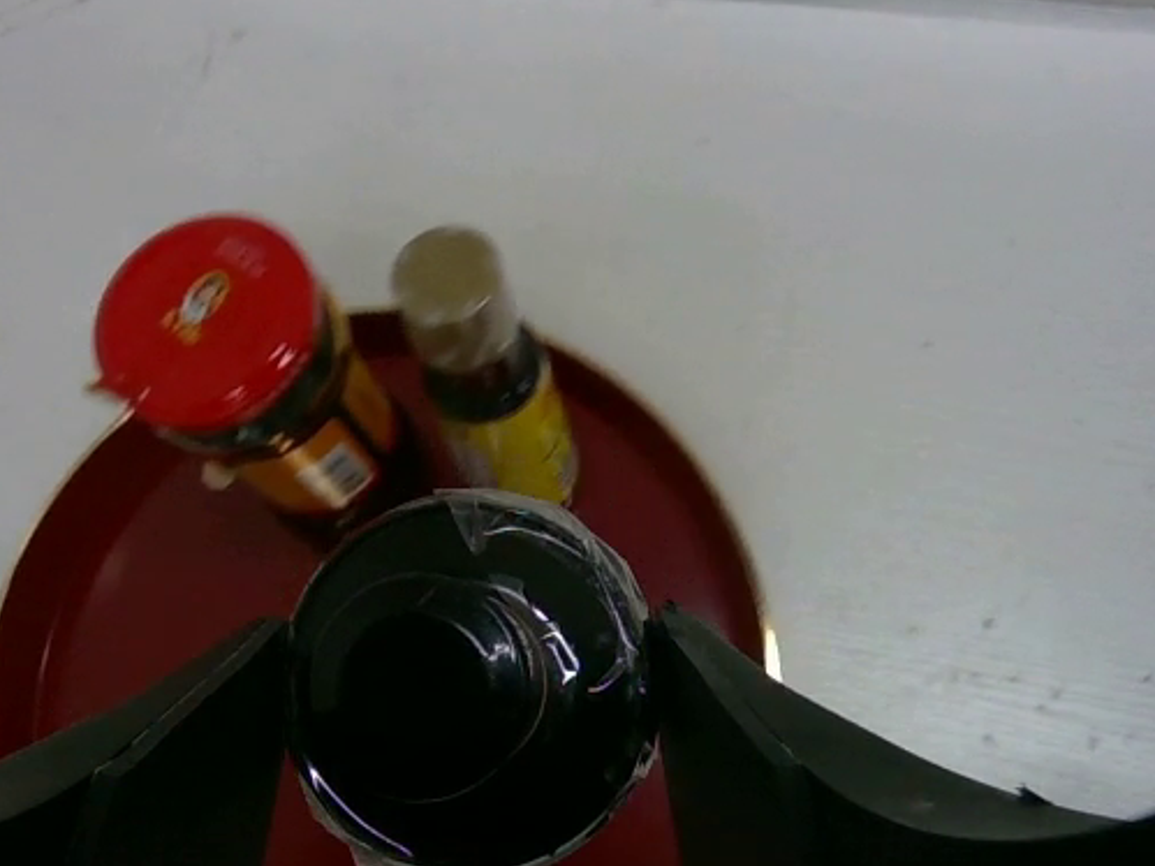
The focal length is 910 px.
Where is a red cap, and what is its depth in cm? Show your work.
Location: (211, 311)
Edge pixels: (136, 411), (279, 232)
Size in the image = sqrt((279 - 136)^2 + (411 - 232)^2) = 229 px
True size ≈ 6.3 cm
Depth = focal length * true size / size in the image = 910 * 6.3 / 229 = 25.0 cm
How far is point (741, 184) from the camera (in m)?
0.392
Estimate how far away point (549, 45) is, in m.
0.430
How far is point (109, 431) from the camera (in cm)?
37.6
